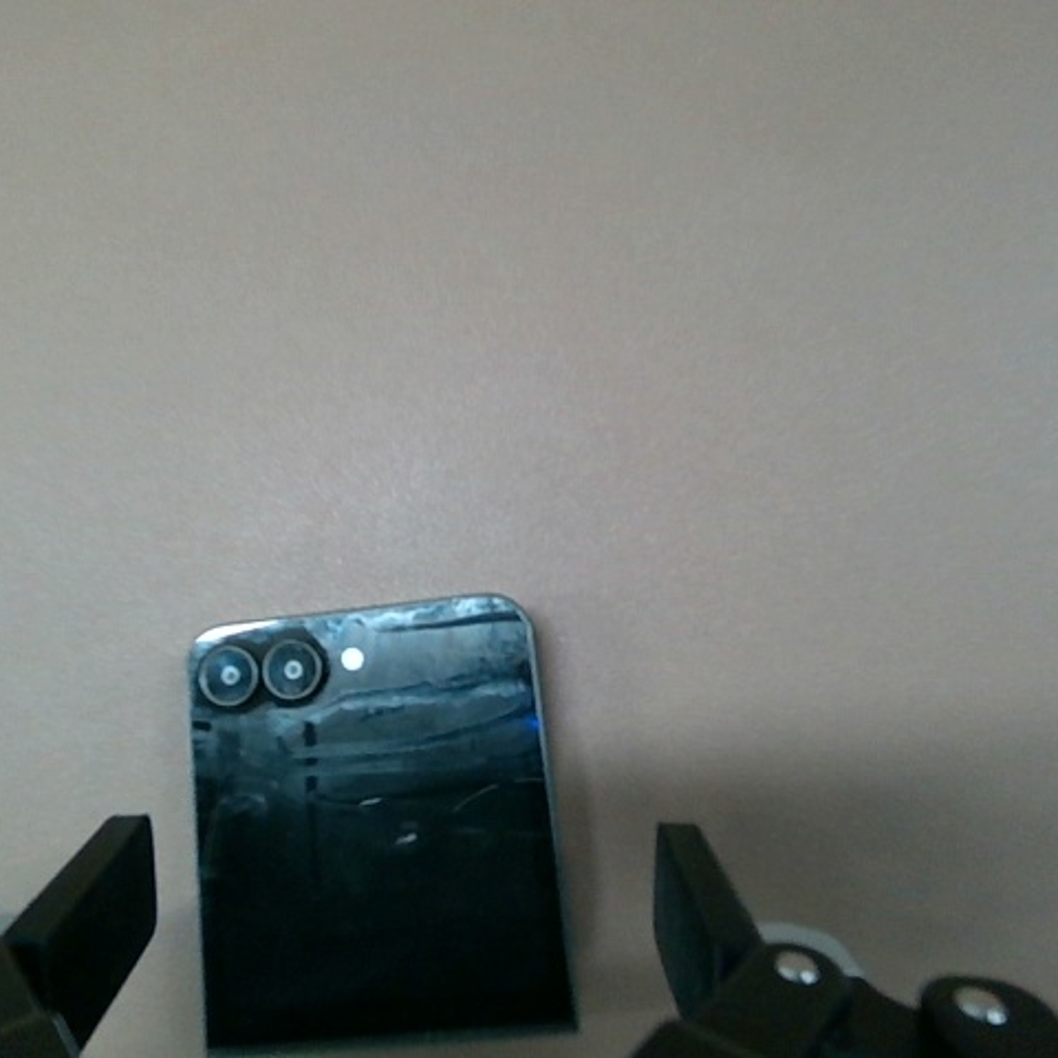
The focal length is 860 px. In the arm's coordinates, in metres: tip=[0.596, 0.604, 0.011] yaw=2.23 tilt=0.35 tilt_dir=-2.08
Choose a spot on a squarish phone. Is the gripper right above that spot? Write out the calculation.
Squarish phone: pixel (375, 827)
Spot straight below the gripper: (412, 842)
Error right in the image ≈ -0.006 m
Error up in the image ≈ 0.003 m
Image right, in the arm's axes = (cos(yaw), sin(yaw)) = (cos(2.23), sin(2.23)) = (-0.612, 0.790)
Image up, in the arm's axes = (-sin(yaw), cos(yaw)) = (-0.790, -0.612)
Move = error right × image right + error up × image up = -0.006 × (-0.612, 0.790) + 0.003 × (-0.790, -0.612) = (0.001, -0.007) m
New position = tip + move = (0.596, 0.604) + (0.001, -0.007) = (0.597, 0.597) m
Length of the move = √(0.001² + (-0.007)²) = 0.007 m
Lined up (within 0.02 m)? 0.007 < 0.02, so yes
